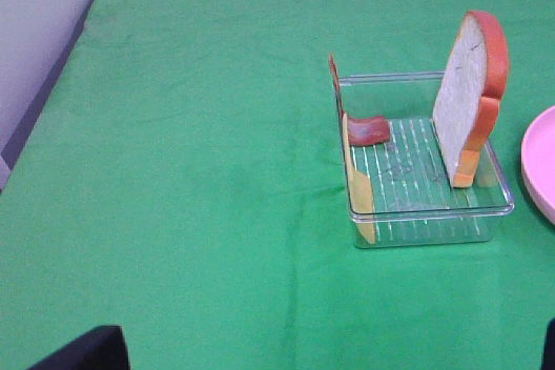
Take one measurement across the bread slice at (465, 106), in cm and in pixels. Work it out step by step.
True size ≈ 13.8 cm
Edges: (446, 170), (494, 18)
Size in the image = √((494 − 446)² + (170 − 18)²) = 159 px
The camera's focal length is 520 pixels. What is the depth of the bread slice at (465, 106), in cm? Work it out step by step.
Distance = focal length × true size / size in the image = 520 × 13.8 / 159 = 45.1 cm
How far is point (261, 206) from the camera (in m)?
0.477
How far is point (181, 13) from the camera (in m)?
0.700
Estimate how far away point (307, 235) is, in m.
0.455
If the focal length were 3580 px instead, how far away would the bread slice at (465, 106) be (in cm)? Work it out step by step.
Distance = focal length × true size / size in the image = 3580 × 13.8 / 159 = 310.7 cm
